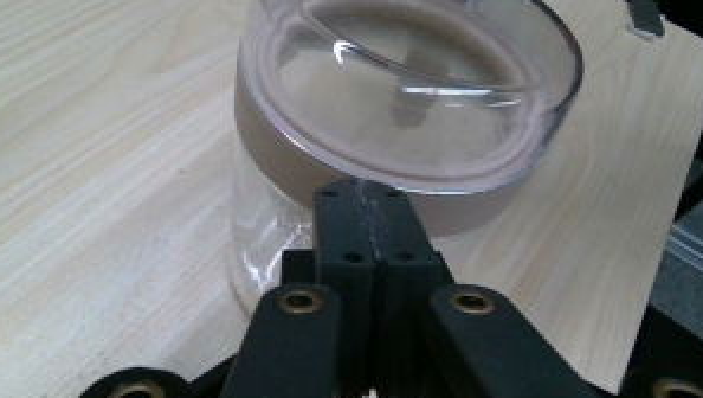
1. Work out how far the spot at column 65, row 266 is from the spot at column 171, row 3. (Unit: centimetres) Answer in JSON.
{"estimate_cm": 17.2}
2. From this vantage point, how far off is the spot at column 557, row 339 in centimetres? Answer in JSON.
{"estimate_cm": 20.2}
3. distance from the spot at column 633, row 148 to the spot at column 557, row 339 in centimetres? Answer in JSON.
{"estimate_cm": 14.2}
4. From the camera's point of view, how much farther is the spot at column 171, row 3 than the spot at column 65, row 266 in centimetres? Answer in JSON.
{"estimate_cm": 11.0}
